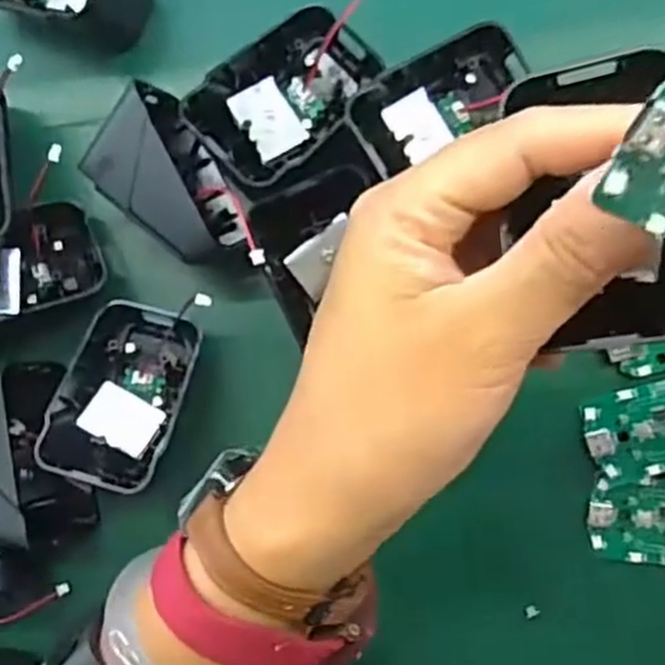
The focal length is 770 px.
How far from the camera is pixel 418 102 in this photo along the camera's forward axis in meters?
0.282

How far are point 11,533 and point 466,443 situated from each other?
168mm

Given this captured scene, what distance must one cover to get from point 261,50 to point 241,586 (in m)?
0.187

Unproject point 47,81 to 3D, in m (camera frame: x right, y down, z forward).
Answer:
(-0.122, -0.105, 0.321)

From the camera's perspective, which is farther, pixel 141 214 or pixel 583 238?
pixel 141 214

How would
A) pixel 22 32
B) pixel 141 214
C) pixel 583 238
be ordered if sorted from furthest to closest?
pixel 22 32
pixel 141 214
pixel 583 238

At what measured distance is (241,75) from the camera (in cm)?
28.0

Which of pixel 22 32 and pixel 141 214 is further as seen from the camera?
pixel 22 32

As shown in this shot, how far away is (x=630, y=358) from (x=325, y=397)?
5.83 inches

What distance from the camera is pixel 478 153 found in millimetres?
186

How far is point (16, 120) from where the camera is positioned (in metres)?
0.310

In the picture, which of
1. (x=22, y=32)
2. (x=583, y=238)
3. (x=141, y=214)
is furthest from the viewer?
(x=22, y=32)

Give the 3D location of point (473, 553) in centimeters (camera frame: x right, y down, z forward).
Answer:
(5.4, 8.7, 30.3)

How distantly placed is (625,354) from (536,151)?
5.17 inches

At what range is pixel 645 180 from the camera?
0.494 ft

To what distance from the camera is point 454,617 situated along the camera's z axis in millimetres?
301

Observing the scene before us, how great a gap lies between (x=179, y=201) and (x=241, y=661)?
0.149 m

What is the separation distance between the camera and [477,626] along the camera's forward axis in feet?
0.988

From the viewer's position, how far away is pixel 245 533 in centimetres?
19.9

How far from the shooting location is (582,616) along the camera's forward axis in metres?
0.299

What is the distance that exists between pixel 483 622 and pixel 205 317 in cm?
16.3

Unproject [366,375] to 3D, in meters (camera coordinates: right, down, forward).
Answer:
(0.007, 0.011, 0.181)
